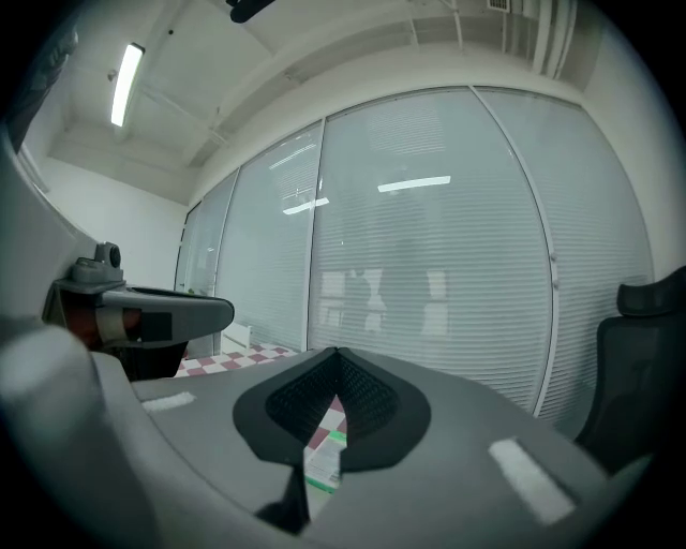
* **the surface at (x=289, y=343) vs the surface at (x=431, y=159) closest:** the surface at (x=431, y=159)
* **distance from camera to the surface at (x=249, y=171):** 124.2 centimetres
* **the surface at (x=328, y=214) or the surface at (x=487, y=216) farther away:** the surface at (x=328, y=214)
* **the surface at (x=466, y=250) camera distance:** 50.8 centimetres
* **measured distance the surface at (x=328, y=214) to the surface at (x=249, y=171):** 112.8 centimetres
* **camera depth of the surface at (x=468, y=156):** 52.3 centimetres
